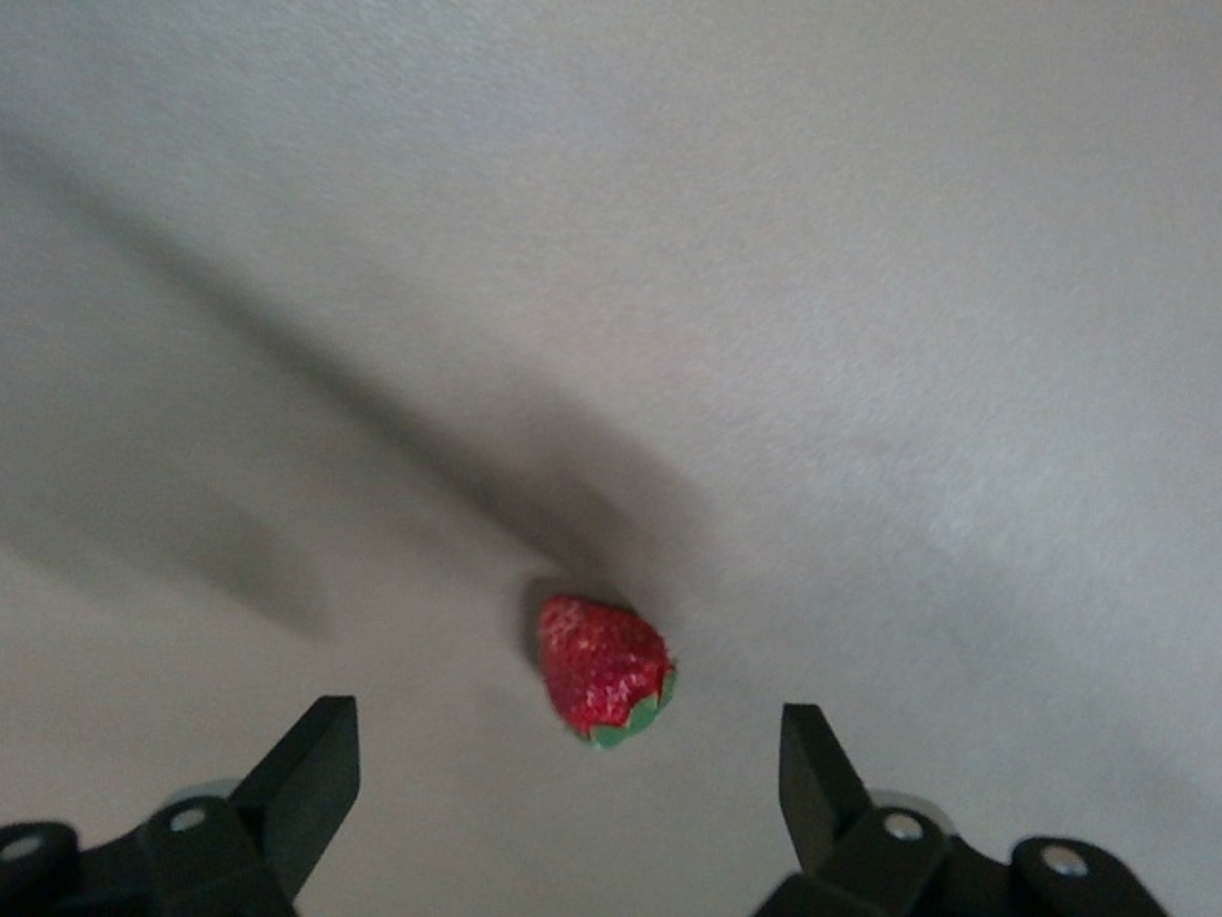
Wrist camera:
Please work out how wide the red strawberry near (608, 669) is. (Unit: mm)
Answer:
29
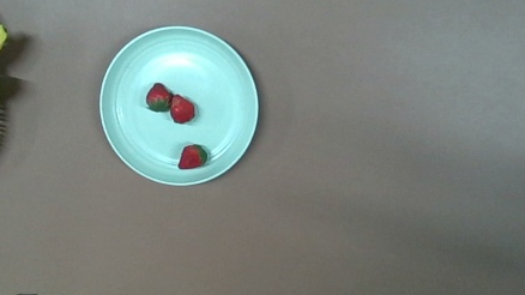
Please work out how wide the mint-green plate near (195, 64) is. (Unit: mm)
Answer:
199
